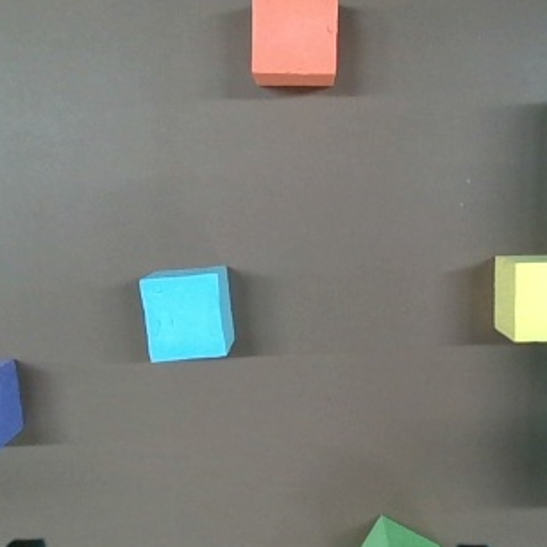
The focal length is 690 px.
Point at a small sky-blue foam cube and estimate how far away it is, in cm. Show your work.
Position in the image: (188, 322)
Edges: (144, 318), (232, 309)
Apparent size = √((232 - 144)² + (318 - 309)²) = 88 px
True size ≈ 6.5 cm
Depth = focal length × true size / apparent size = 690 × 6.5 / 88 = 51.0 cm
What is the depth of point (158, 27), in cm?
53.3
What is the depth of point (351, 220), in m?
0.554
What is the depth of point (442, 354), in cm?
56.9
